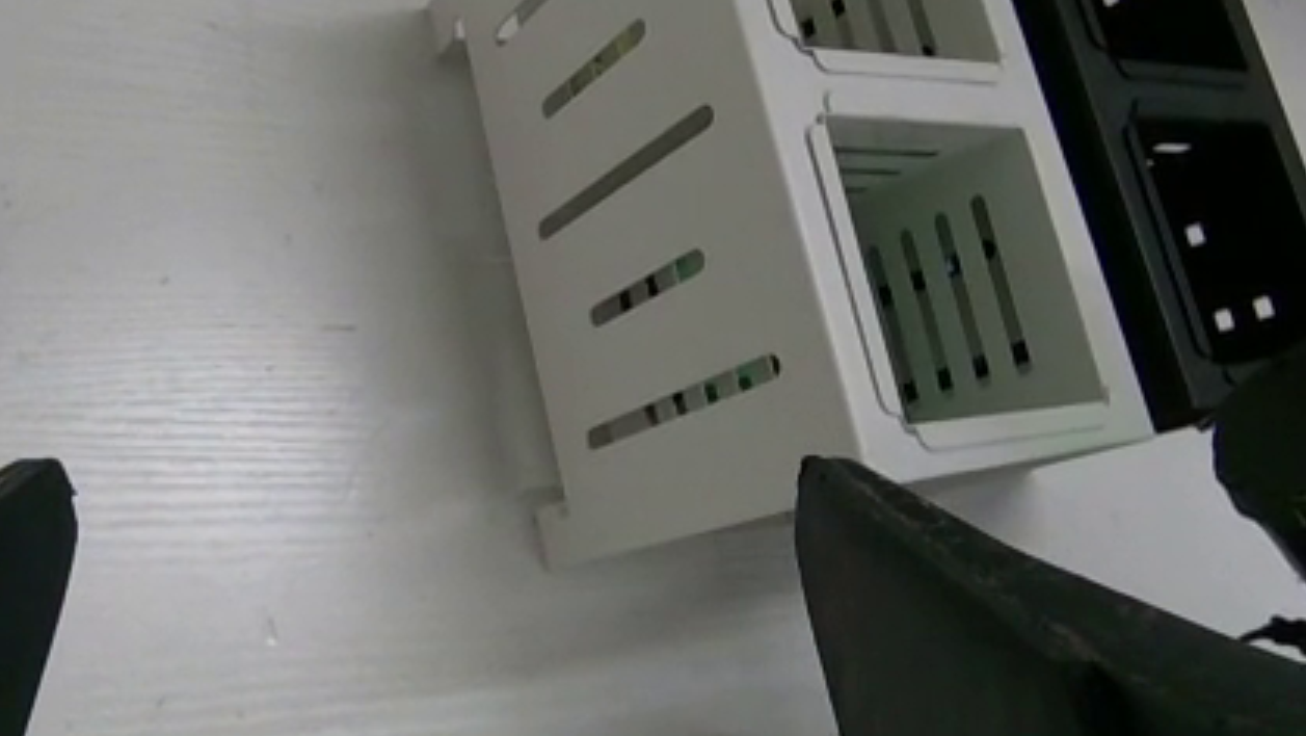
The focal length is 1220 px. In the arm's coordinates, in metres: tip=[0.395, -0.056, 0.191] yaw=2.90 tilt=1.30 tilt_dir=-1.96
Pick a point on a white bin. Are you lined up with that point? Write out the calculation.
White bin: pixel (793, 216)
Going straight down, the gripper lands at: (115, 660)
Error right in the image ≈ 0.113 m
Error up in the image ≈ 0.088 m
Image right, in the arm's axes = (cos(yaw), sin(yaw)) = (cos(2.90), sin(2.90)) = (-0.971, 0.239)
Image up, in the arm's axes = (-sin(yaw), cos(yaw)) = (-0.239, -0.971)
Move = error right × image right + error up × image up = 0.113 × (-0.971, 0.239) + 0.088 × (-0.239, -0.971) = (-0.131, -0.058) m
Target = tip + move = (0.395, -0.056) + (-0.131, -0.058) = (0.264, -0.114) m
Distance to move = √((-0.131)² + (-0.058)²) = 0.143 m
Lined up (within 0.02 m)? 0.143 ≥ 0.02, so no
